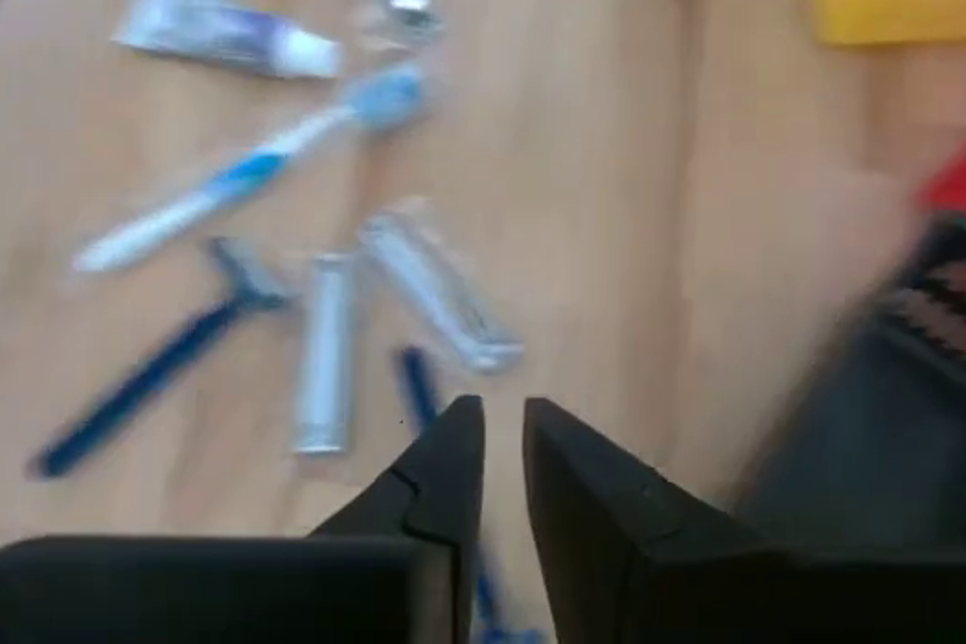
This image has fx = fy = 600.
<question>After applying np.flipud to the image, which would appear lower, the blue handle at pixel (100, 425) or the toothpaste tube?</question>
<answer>The toothpaste tube.</answer>
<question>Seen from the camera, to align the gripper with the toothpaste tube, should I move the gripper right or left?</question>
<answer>Left.</answer>
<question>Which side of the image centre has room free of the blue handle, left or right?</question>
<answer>Right.</answer>
